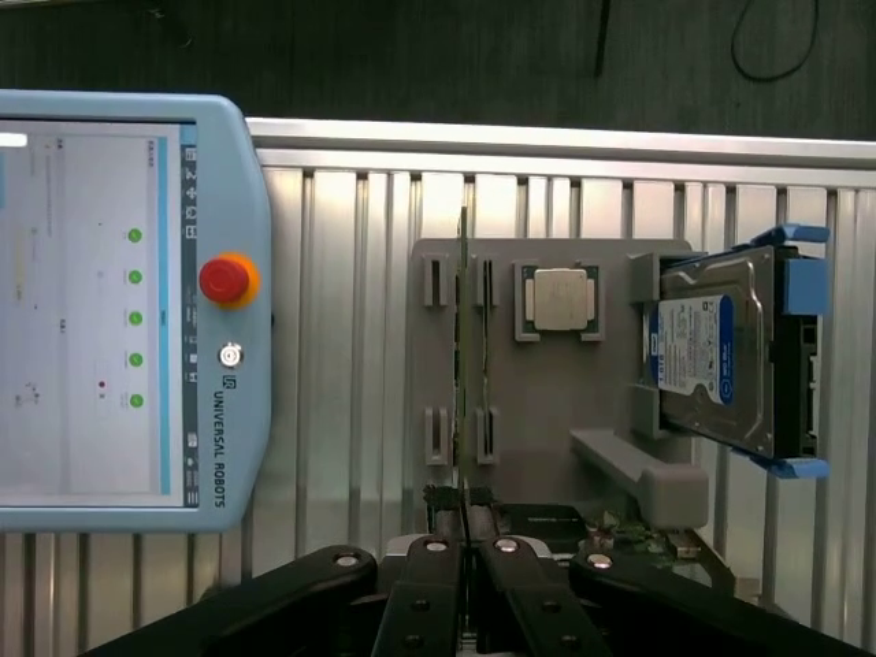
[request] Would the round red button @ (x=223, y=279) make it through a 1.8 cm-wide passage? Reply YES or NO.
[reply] NO
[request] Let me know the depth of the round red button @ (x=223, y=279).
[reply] The depth is 0.339 m.
